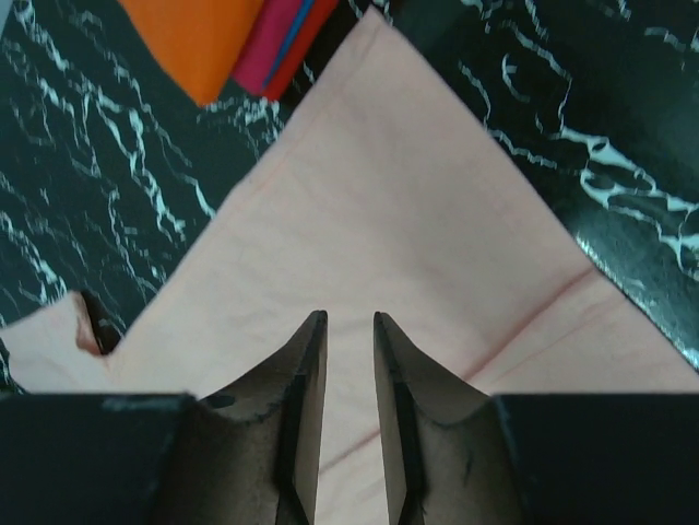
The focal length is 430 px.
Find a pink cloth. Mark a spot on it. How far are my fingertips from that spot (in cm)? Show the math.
Where the fingertips would meet: at (348, 323), depth ≈ 14.9 cm
Pink cloth: at (275, 19), depth ≈ 24.2 cm
Ahead = object depth − fingertip depth = 24.2 − 14.9 = 9.3 cm
Right of the fingertips ≈ -4.3 cm
Down from the fingertips ≈ -16.1 cm
Total distance = √(ahead² + right² + down²) = √(9.3² + (-4.3)² + (-16.1)²) = 19.1 cm
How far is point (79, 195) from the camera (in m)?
0.414
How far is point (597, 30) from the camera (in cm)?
21.6
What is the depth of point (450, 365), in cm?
28.7
